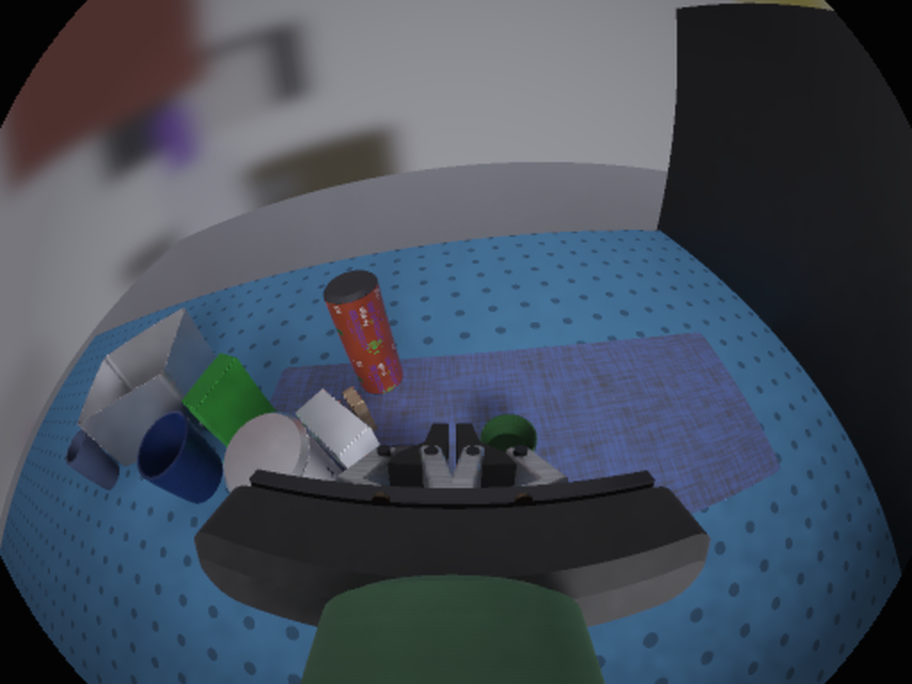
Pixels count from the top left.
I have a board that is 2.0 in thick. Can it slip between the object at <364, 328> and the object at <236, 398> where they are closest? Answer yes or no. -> Yes
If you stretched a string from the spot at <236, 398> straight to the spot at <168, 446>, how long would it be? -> Approximately 5.9 in
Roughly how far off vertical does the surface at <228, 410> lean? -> Approximately 0 degrees
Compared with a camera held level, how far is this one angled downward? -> Approximately 43 degrees
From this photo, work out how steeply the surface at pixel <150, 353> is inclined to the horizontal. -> Approximately 90 degrees
